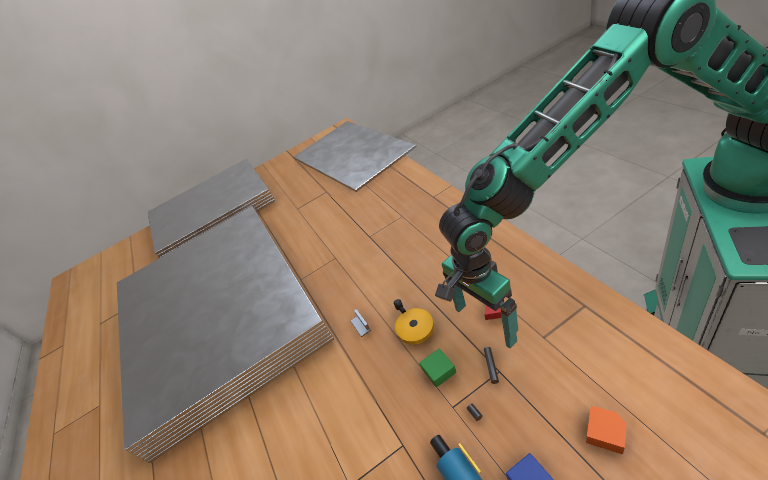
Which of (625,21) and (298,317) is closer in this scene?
(625,21)

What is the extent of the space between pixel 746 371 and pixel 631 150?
1.60 m

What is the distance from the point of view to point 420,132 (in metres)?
3.09

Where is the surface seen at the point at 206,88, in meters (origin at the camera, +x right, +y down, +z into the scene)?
(-1.008, -0.861, 2.349)

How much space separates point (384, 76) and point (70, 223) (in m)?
2.12

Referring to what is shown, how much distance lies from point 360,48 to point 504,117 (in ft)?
3.60

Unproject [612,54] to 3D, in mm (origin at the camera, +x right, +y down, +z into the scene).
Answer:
(327, -266, 592)

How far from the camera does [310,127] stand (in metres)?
2.77

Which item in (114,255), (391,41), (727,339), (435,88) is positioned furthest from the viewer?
(435,88)

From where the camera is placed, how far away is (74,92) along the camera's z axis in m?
2.07

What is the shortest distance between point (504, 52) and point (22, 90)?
10.065ft

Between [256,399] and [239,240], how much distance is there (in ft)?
1.68

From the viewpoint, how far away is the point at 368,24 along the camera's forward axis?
262.5cm

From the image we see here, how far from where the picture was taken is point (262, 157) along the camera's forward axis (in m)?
2.71

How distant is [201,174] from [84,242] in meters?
0.77

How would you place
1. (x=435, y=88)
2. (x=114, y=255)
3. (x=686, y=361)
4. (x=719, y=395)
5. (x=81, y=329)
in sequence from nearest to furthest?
(x=719, y=395) < (x=686, y=361) < (x=81, y=329) < (x=114, y=255) < (x=435, y=88)

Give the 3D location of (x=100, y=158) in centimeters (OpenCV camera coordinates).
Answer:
(-155.0, -44.6, 226.1)

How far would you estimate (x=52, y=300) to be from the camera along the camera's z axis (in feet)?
4.87

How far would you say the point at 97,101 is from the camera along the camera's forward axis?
6.987ft

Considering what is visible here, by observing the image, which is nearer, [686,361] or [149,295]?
[686,361]

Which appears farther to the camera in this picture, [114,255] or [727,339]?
[114,255]

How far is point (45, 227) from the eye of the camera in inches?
90.27

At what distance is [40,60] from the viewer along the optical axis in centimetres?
194.5
